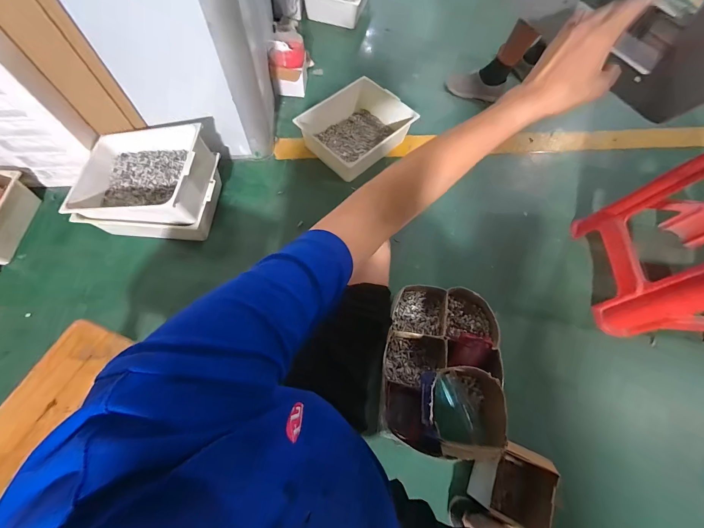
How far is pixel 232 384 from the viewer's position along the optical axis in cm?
18.5

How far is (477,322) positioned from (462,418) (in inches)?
11.21

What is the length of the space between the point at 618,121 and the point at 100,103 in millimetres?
1837

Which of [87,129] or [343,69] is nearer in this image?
[87,129]

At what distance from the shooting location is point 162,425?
15.9 centimetres

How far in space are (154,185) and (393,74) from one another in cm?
111.9

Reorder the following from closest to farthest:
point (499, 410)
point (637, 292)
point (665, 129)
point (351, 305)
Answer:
point (351, 305)
point (499, 410)
point (637, 292)
point (665, 129)

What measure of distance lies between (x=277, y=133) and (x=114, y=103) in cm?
48.5

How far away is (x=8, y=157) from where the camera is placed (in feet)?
3.273

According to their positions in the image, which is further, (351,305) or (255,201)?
(255,201)

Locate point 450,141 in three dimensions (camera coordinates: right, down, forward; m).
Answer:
(0.106, -0.131, 0.322)

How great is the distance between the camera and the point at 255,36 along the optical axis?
38.74 inches

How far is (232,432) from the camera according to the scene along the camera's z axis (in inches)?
7.11

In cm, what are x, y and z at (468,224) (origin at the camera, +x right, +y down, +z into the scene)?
(47.0, -15.8, 120.8)

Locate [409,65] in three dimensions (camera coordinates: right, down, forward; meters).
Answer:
(0.266, -0.916, 1.381)

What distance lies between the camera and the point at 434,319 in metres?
0.808

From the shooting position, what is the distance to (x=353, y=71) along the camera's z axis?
55.51 inches

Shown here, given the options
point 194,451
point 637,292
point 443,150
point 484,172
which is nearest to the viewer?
point 194,451

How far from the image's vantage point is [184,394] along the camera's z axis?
6.69 inches

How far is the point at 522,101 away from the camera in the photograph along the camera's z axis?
334 millimetres

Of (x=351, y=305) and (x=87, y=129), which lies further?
(x=87, y=129)

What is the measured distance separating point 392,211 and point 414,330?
54.3 cm

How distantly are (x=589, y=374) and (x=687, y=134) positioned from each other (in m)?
1.221
